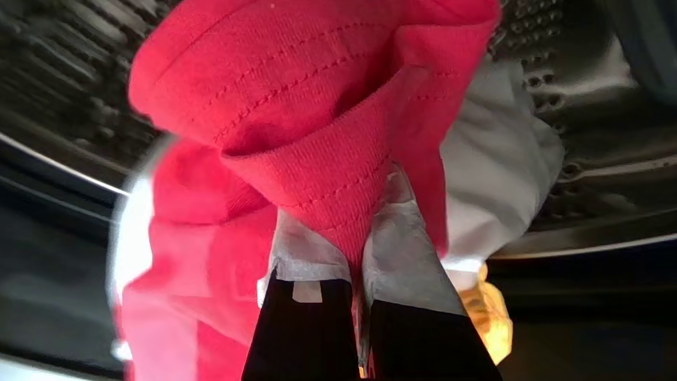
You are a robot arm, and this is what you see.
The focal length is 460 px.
(1) Report the point-to-point distance between the point at (482, 161) and the point at (485, 224). Report lengths in cm. A rough figure will do. Leave out the unit.
Solution: 3
(2) How far from the camera would you say the point at (482, 161) is, in cm? A rough figure will do. Leave out the unit.
Solution: 22
(3) Let me know the depth of the point at (485, 224). Report lengths in cm. A rough figure will do. Leave out the unit.
Solution: 21
(4) what is distance of the point at (456, 176) to the camera
Report lengths in cm. A rough figure will do. Leave out the unit.
Solution: 22
(5) In this picture, how far from the camera is the point at (528, 182), in cm? A rough figure will do. Leave out the unit.
Solution: 22
(6) Depth reading at the point at (503, 284), in cm? A rough figure will do. Leave out the unit.
Solution: 22
